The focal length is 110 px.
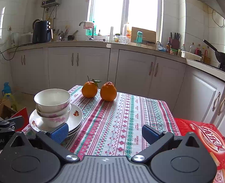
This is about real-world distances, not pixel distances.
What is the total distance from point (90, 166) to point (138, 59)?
1.15 metres

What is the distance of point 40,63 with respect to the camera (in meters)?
1.21

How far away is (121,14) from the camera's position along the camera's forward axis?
1.45 metres

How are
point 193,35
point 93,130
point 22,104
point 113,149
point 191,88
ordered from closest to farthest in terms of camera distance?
point 113,149, point 93,130, point 191,88, point 193,35, point 22,104

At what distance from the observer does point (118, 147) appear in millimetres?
304

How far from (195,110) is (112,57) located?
3.082ft

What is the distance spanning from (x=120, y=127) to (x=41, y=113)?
26.6cm

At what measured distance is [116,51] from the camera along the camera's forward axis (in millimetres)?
1100

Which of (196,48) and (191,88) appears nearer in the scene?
(191,88)

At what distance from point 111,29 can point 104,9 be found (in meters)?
0.44

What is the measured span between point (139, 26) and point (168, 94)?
1.07 m

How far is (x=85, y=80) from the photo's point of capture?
1249 mm

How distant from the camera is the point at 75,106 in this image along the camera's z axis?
393mm

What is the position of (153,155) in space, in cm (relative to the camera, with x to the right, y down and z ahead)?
(2.7, 4.0, 6.1)

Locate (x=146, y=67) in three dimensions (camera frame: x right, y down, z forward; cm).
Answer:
(35.2, -24.8, 112.8)

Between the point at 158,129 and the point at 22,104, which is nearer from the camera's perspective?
the point at 158,129

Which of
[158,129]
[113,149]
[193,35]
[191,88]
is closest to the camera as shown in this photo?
[113,149]

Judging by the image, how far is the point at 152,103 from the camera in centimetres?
59.8

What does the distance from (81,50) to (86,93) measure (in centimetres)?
75.6

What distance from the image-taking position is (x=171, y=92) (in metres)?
1.19

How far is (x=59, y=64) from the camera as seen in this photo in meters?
1.20

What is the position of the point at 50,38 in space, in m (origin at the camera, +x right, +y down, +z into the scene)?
(-0.781, -0.689, 1.196)

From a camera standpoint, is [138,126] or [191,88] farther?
[191,88]
